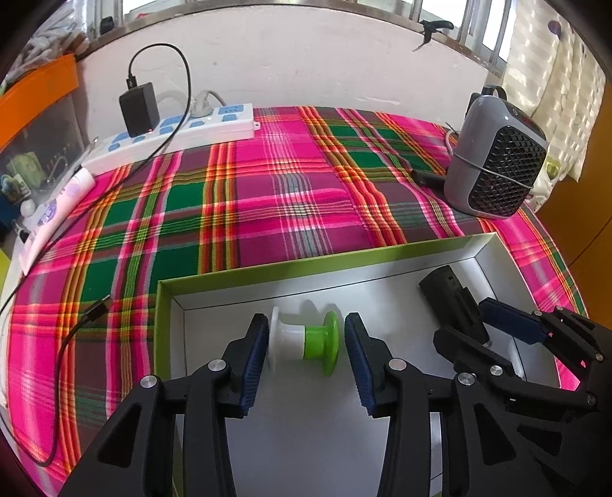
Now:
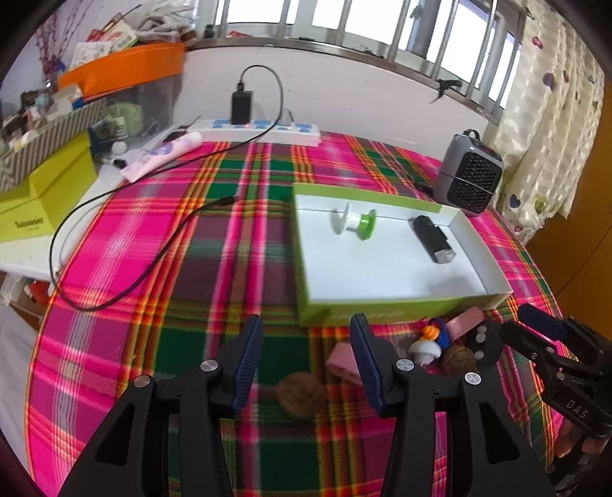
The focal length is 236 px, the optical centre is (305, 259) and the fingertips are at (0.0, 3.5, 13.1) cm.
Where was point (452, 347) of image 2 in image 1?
out of view
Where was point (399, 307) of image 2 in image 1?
out of view
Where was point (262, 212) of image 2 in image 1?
[141, 329]
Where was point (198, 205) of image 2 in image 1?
[73, 318]
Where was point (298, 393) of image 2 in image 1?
out of view
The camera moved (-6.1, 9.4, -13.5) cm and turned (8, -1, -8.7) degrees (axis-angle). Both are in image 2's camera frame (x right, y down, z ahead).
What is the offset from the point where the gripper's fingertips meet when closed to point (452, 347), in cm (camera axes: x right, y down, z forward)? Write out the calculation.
Match in image 1: out of view, so can't triangulate
Depth ≈ 15.8 cm
Right of the camera ≈ 12.1 cm
Down from the camera ≈ 7.2 cm
From the fingertips = (right, down, depth) − fingertips = (12.1, 7.2, 15.8) − (0.0, 3.5, 13.1) = (12.1, 3.7, 2.7) cm
Between the fingers? no
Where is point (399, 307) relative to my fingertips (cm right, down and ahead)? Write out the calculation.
Match in image 1: out of view, so can't triangulate
Depth ≈ 15.9 cm
Right of the camera ≈ 6.8 cm
Down from the camera ≈ 3.4 cm
From the fingertips = (right, down, depth) − fingertips = (6.8, 3.4, 15.9) − (0.0, 3.5, 13.1) = (6.8, -0.1, 2.8) cm
Between the fingers? no
